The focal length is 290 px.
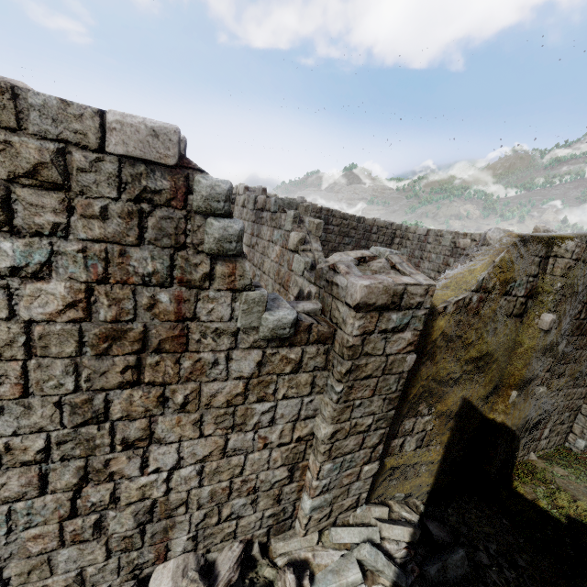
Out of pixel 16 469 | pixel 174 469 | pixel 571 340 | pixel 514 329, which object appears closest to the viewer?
pixel 16 469

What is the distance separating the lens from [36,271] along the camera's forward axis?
8.75ft

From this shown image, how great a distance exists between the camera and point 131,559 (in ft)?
13.0

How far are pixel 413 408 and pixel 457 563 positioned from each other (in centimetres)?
271

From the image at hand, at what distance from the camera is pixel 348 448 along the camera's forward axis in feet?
15.4

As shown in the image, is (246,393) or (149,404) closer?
(149,404)

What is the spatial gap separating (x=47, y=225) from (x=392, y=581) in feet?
22.4

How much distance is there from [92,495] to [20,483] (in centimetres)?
73

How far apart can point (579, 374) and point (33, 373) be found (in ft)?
39.4

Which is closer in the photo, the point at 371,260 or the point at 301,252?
the point at 371,260

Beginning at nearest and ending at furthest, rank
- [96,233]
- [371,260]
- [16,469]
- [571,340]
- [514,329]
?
[96,233]
[16,469]
[371,260]
[514,329]
[571,340]

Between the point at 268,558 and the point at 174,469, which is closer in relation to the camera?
the point at 174,469

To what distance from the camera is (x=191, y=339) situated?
3.41 m

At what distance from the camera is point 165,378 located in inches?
135

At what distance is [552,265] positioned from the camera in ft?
19.2

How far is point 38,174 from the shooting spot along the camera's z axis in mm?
2498

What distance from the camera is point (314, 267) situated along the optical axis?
623 centimetres

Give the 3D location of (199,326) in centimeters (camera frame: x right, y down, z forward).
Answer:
(-109, 39, 339)

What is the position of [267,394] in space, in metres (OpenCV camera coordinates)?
(-0.36, 1.39, 4.04)

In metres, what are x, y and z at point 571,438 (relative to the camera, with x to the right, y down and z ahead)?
(8.77, 4.58, 9.24)

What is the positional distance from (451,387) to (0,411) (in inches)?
258

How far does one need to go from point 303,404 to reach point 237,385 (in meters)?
1.12

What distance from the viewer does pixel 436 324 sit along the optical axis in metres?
4.91
